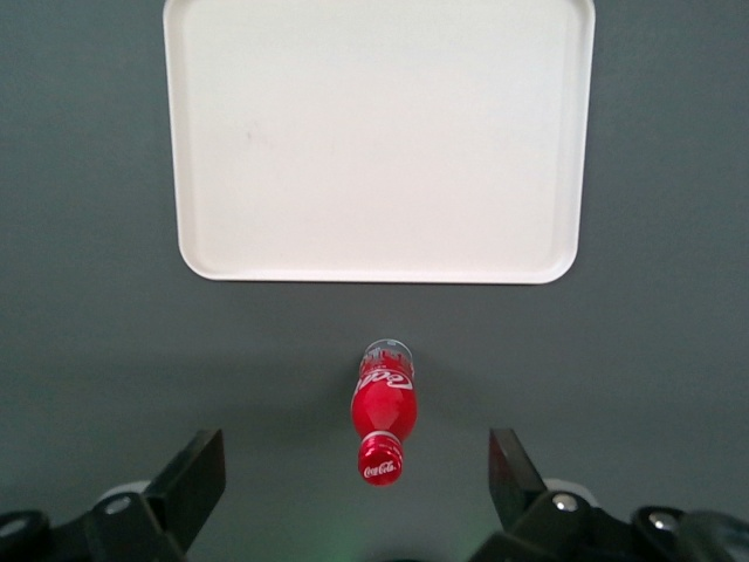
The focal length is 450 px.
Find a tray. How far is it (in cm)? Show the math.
Location: (377, 139)
Opposite edges: (172, 142), (585, 142)
Size in pixels = 585 - 172 = 413 px
Actual size ≈ 38.2 cm
Depth = focal length * actual size / size in pixels = 450 * 38.2 / 413 = 41.6 cm
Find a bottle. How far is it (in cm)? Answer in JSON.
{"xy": [384, 415], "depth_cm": 31.2}
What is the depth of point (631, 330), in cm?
44.3
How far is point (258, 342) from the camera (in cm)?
45.1
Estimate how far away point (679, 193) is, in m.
0.419
